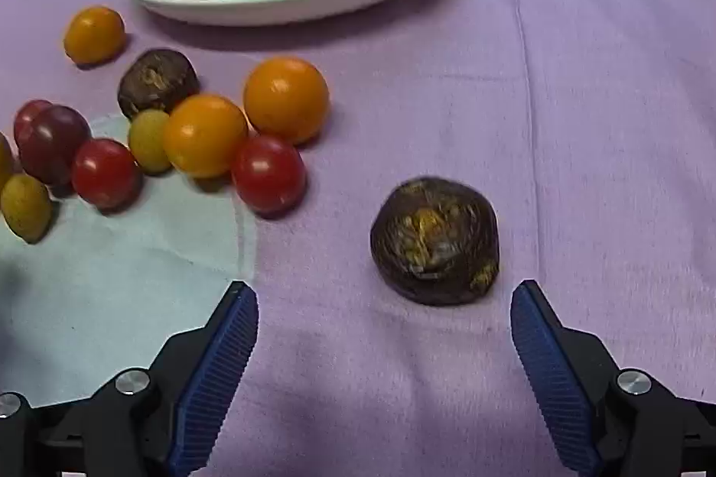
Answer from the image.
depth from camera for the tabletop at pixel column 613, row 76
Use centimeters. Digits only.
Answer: 23.4
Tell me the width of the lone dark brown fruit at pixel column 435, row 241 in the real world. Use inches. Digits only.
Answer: 1.7
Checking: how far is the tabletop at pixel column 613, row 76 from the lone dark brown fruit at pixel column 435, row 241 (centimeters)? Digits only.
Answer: 15.6
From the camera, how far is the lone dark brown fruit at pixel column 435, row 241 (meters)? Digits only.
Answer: 0.150
